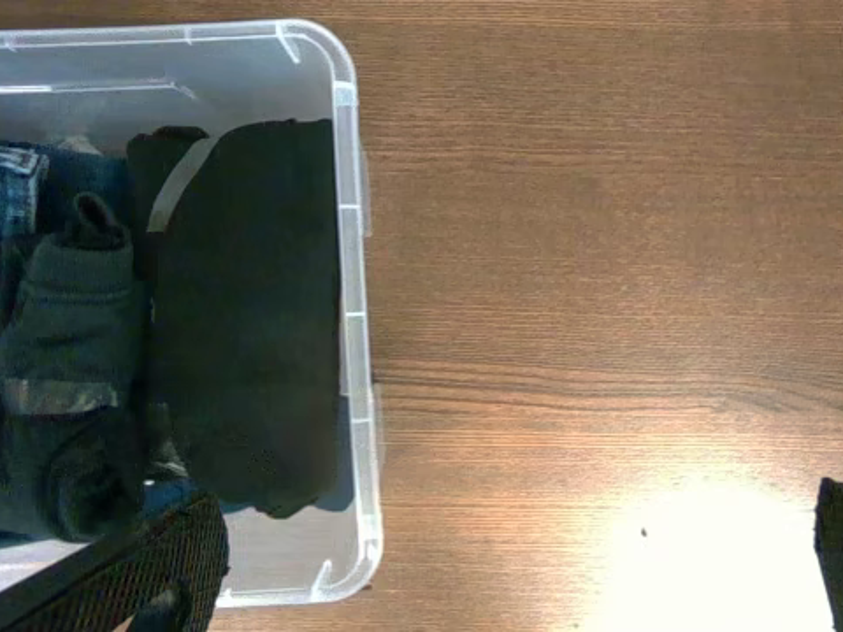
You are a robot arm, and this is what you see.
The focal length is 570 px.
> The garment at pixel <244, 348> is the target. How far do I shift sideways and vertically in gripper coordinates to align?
Left by 4.7 inches, down by 2.2 inches.
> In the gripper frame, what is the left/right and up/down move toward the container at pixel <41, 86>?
Left by 9.3 inches, up by 2.2 inches.
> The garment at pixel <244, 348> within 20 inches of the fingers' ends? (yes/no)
Yes.
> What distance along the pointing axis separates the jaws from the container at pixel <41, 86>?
9.4 inches.
